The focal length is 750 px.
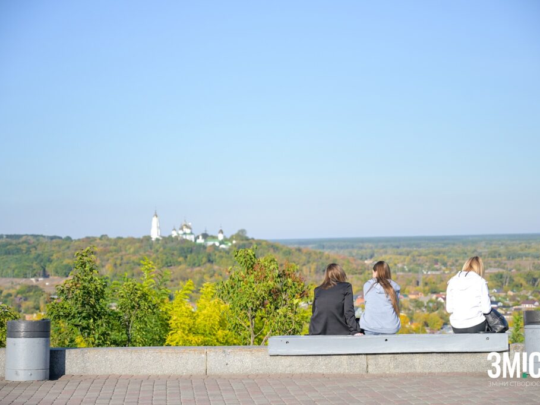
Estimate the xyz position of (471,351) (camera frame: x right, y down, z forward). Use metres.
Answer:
(2.59, 1.92, 9.61)

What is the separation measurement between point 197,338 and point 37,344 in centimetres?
1190

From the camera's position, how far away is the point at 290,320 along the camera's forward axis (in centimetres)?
1662

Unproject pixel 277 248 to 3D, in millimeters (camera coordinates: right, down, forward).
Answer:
(718, 4277, 69311)

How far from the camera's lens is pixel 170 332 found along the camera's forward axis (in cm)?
2139

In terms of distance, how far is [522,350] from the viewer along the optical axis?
9.71m

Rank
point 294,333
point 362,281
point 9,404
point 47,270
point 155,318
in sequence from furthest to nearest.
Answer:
point 362,281, point 47,270, point 155,318, point 294,333, point 9,404

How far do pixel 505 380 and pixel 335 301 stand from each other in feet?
7.56

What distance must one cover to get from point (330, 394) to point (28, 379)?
3782 mm

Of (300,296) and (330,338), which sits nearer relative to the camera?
(330,338)

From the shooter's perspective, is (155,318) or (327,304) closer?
(327,304)

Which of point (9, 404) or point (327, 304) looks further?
point (327, 304)

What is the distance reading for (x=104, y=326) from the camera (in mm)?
16879

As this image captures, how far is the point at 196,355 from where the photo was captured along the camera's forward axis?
9689mm

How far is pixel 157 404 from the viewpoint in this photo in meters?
7.94

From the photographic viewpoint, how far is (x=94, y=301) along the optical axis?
16.6 meters

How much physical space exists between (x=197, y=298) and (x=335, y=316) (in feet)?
48.6

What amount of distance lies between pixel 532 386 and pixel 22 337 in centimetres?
619

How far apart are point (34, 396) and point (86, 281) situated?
7.96 metres

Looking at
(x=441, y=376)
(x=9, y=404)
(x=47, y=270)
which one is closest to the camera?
(x=9, y=404)

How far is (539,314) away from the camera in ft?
31.0

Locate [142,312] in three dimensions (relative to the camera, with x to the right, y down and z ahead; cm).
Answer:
(-330, 285, 1939)

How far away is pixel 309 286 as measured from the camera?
17343 millimetres
